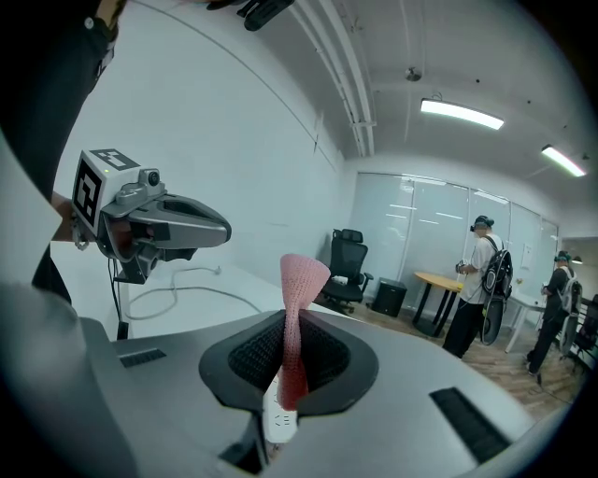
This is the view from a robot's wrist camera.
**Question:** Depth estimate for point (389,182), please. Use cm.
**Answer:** 233.0

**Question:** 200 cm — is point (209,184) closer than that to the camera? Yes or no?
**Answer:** yes

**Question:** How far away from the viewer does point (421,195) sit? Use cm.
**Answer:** 205.0

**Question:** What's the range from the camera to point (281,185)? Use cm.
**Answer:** 123.1

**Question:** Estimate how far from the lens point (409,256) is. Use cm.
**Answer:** 218.8

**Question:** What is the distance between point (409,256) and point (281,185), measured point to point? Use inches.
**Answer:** 99.4

